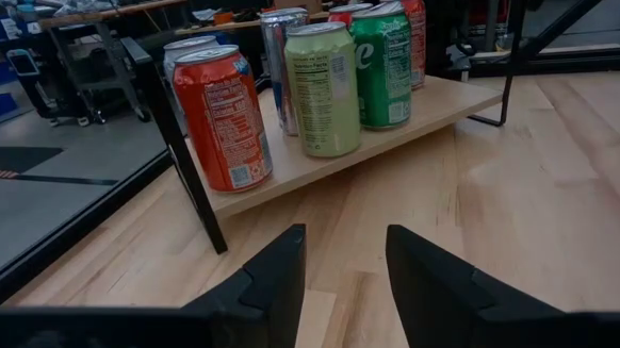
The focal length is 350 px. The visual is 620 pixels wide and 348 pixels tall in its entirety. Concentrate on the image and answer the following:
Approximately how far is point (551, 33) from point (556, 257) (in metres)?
0.51

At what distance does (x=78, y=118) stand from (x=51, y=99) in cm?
33.5

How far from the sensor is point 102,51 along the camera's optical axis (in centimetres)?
327.8

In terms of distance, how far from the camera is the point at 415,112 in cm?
43.0

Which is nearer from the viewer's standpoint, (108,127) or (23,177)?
(23,177)

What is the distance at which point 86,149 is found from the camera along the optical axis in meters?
2.92

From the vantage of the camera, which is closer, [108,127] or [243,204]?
[243,204]

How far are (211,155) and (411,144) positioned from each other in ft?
0.88

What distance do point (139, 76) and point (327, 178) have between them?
0.770 ft

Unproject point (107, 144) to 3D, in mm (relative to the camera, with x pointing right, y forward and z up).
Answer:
(-1718, 2949, 252)

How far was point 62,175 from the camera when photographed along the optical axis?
2540 mm

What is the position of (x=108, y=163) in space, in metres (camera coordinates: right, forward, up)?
(-1.513, 2.608, 0.079)

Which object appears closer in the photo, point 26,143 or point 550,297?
point 550,297

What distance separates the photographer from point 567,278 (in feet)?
0.79

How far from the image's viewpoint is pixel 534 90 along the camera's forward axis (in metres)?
0.54

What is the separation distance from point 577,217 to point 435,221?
4.75 inches

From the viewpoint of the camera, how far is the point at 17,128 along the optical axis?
3.78m

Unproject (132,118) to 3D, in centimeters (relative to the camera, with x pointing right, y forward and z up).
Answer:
(-175.4, 345.0, 54.7)

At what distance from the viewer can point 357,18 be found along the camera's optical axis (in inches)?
13.78

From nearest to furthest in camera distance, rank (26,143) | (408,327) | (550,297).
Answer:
(408,327), (550,297), (26,143)

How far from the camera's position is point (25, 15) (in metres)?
3.11

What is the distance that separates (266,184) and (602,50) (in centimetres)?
67.6

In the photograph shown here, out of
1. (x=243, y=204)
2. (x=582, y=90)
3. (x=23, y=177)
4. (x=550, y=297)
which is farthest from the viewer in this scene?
(x=23, y=177)
